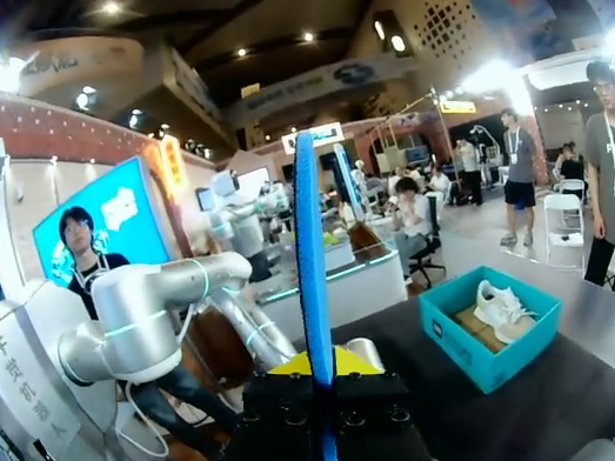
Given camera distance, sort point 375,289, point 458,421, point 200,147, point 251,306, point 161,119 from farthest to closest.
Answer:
point 200,147 → point 161,119 → point 375,289 → point 251,306 → point 458,421

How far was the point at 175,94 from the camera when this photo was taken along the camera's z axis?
380.7cm

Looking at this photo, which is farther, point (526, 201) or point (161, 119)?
point (161, 119)

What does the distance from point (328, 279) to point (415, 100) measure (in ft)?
20.054

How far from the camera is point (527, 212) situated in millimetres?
2050

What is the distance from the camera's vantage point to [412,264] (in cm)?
241.3

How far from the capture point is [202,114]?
5.062 meters

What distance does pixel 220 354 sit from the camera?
1834 mm

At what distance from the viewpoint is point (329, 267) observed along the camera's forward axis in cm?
149.6

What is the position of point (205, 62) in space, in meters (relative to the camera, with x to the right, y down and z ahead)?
(-2.470, -4.024, 4.516)

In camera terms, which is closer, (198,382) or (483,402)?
(483,402)

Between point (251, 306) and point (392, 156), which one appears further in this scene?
point (392, 156)

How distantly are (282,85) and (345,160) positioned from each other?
4.496m

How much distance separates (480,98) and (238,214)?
6.162 m

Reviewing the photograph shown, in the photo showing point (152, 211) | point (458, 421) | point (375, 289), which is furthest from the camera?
point (375, 289)

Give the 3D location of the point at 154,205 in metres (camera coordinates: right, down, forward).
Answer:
(-0.889, -0.169, 1.240)

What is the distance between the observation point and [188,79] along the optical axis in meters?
4.397

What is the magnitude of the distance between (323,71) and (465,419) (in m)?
7.135

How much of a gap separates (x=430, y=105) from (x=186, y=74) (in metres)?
5.899

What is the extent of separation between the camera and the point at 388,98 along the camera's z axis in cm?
588.8

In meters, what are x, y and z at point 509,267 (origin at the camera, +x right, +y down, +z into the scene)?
(1.091, 0.169, 1.000)

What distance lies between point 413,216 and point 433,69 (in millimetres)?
4957

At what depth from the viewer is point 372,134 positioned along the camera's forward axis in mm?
6227
